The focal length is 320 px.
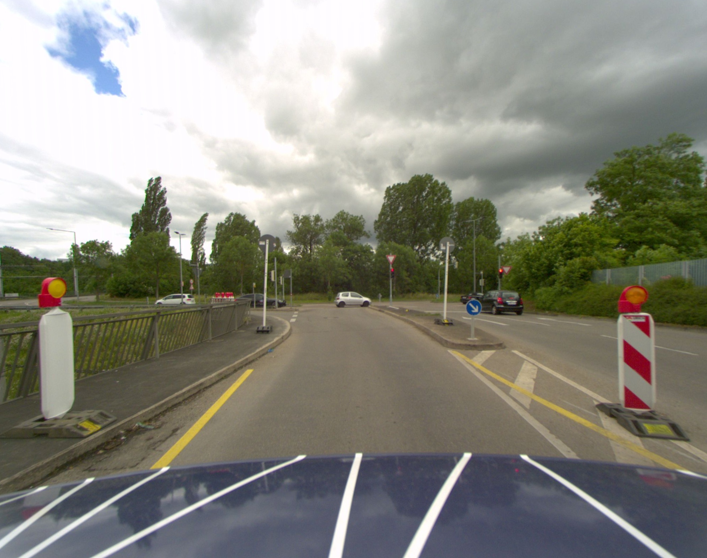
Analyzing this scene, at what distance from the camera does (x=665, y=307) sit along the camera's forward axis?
12356 mm

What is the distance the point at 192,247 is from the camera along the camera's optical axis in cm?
6506

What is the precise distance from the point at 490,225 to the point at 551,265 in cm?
5658

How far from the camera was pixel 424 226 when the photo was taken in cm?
6295

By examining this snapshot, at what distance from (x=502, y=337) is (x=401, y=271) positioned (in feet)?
161

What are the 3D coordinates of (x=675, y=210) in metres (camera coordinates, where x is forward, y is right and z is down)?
(22.01, 22.15, -4.68)

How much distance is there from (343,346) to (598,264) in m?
17.3

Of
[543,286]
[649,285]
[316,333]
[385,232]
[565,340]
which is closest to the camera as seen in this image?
[565,340]

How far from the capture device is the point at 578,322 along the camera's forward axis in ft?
42.1

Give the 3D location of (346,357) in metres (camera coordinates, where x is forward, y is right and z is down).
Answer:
(7.73, -0.17, 1.91)

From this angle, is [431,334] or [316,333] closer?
[431,334]

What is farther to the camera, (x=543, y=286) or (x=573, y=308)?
(x=543, y=286)

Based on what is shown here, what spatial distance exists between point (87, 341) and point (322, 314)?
13431 millimetres

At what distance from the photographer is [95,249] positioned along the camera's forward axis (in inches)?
1817

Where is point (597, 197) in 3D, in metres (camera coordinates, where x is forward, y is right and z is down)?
(29.36, 22.32, -7.39)

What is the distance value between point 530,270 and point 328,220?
45109mm

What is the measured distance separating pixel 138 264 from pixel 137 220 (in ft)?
134

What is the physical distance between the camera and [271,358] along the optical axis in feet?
25.5

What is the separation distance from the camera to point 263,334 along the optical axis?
1007cm

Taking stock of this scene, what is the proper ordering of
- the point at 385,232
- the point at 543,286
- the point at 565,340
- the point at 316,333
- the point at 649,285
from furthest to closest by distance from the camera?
the point at 385,232
the point at 543,286
the point at 649,285
the point at 316,333
the point at 565,340

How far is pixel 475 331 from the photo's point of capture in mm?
8902

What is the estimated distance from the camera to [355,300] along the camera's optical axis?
1208 inches

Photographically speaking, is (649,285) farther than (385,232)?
No
